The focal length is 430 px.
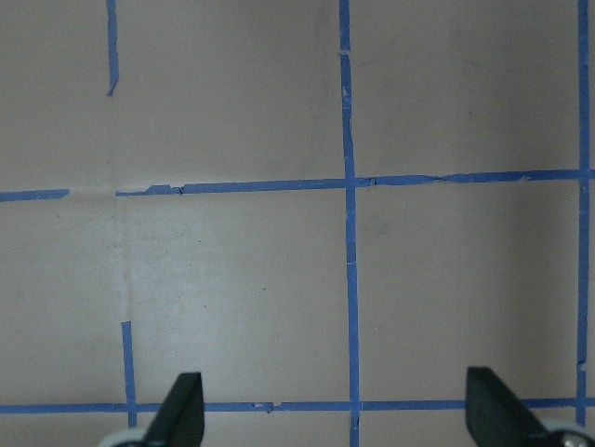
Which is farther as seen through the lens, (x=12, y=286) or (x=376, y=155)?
(x=12, y=286)

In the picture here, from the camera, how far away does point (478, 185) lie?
446 millimetres

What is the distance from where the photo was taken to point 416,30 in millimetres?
438

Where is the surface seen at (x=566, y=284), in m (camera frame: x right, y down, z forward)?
(0.278, 0.063, 0.448)

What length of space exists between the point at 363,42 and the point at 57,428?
54.1cm

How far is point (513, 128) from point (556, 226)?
11.1cm

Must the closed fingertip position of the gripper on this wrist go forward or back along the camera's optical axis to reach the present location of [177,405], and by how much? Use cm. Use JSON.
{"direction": "back", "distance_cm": 3.8}

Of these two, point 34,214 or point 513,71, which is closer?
point 513,71

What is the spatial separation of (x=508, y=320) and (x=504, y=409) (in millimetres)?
378

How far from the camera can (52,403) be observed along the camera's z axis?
486 millimetres

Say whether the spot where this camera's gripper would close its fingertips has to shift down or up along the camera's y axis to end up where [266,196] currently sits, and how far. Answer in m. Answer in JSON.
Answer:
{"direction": "up", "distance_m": 0.087}

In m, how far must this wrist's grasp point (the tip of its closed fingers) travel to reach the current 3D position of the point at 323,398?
0.34

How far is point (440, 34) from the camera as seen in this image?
43.7 centimetres

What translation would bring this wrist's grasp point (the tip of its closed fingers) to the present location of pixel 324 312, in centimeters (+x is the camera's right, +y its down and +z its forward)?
(1.6, 3.7, 30.3)

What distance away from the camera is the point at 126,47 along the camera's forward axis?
17.89 inches

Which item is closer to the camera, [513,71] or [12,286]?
[513,71]

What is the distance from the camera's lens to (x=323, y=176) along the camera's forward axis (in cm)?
45.4

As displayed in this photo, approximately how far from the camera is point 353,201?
45.4 cm

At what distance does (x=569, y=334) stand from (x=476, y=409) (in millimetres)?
393

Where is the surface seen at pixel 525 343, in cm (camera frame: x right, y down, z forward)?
(23.8, 12.6, 45.4)

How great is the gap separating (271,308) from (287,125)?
0.641 ft

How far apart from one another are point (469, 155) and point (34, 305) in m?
0.50

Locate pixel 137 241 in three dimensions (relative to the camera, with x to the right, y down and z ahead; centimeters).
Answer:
(-17.6, 2.0, 46.8)

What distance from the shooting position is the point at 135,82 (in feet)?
1.50

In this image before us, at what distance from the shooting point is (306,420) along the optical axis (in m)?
0.47
